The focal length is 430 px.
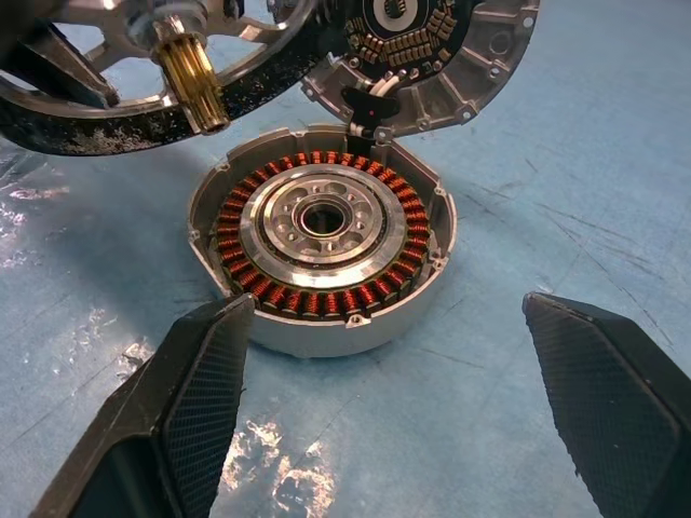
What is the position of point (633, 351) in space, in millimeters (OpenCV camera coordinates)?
(49, 16, 70)

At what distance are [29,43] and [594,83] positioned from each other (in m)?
0.297

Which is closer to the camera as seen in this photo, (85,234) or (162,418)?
(162,418)

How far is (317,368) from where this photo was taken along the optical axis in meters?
0.154

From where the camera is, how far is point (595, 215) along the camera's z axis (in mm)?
202

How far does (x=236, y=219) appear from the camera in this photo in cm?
15.8

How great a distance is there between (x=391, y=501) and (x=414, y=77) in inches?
5.79

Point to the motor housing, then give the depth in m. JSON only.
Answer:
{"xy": [324, 244], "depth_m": 0.151}

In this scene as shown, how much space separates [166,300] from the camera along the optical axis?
0.167m

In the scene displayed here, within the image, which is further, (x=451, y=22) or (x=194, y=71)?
(x=451, y=22)

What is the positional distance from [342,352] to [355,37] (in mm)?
115

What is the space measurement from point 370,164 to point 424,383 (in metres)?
0.092

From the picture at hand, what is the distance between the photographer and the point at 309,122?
9.25 inches

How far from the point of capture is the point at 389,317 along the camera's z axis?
133 millimetres

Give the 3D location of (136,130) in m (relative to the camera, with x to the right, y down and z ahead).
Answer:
(-0.057, -0.035, 0.115)

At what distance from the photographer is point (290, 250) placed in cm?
14.9

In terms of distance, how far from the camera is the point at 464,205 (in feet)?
0.662

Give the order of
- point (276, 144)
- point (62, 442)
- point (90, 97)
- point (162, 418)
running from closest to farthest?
point (162, 418) < point (90, 97) < point (62, 442) < point (276, 144)
